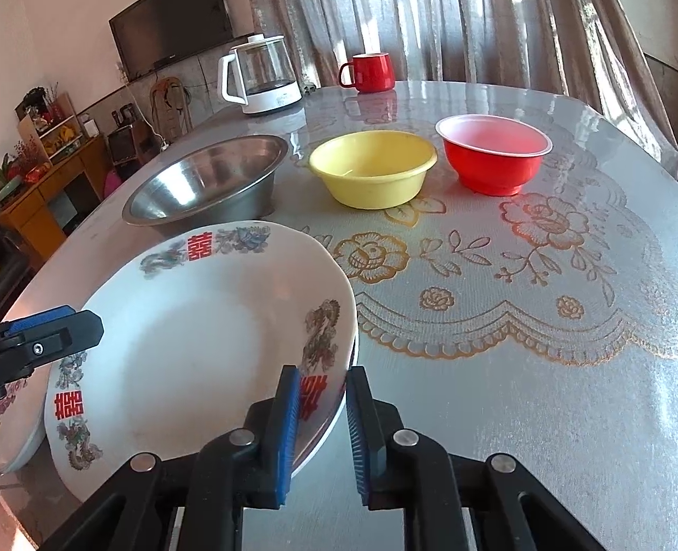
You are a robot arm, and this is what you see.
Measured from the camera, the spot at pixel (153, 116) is 194 centimeters away.
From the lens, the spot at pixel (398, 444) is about 7 centimeters away.
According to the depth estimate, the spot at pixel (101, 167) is 220 centimeters from the camera.
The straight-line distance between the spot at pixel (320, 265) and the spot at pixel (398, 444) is 12 centimeters.
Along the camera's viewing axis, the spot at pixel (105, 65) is 167 centimeters out.
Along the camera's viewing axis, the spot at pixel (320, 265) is 18 centimeters out.
